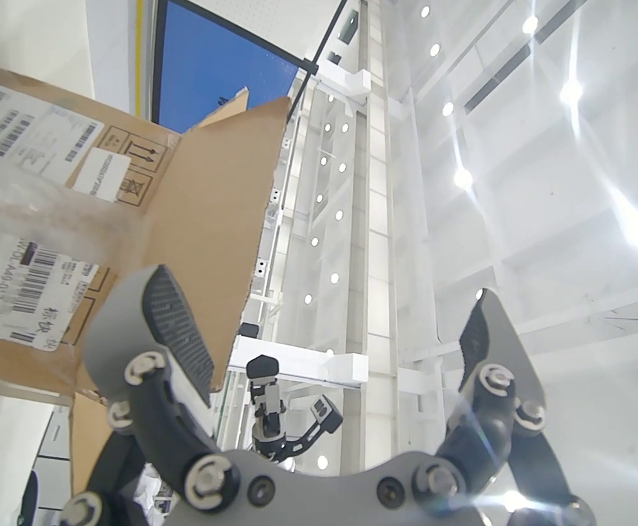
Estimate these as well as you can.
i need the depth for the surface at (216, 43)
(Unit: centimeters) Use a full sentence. The surface at (216, 43) sits 212.5 centimeters from the camera.
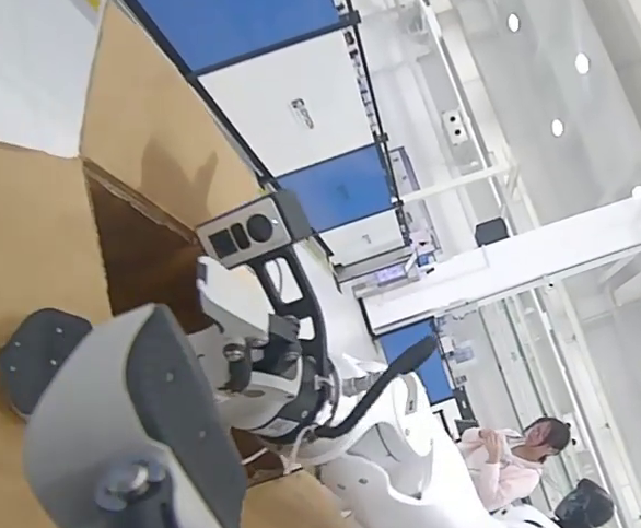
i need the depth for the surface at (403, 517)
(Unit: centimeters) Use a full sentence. The surface at (403, 517) sits 37.7 centimeters from the camera.
